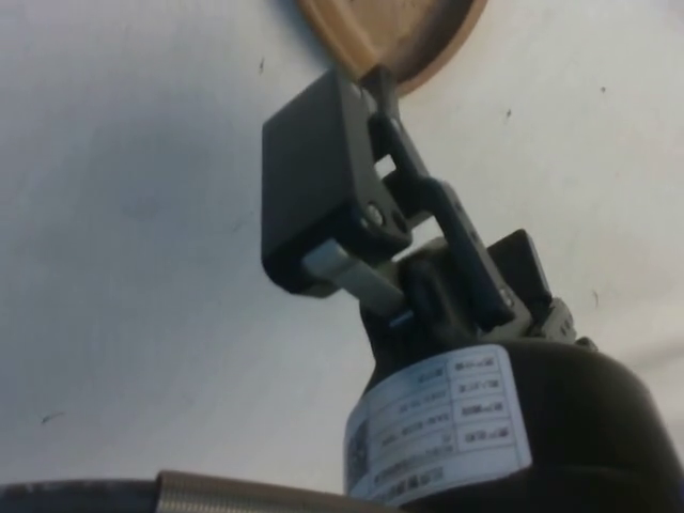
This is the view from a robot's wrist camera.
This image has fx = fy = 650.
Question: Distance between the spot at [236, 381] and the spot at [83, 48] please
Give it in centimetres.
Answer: approximately 20.7 centimetres

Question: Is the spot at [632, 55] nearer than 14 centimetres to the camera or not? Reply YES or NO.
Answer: NO

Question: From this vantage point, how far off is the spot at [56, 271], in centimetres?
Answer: approximately 33.5 centimetres

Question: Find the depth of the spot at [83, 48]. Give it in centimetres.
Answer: approximately 27.8 centimetres

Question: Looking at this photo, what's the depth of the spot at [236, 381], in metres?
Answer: approximately 0.399 metres

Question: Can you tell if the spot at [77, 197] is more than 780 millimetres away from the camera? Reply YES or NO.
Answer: NO

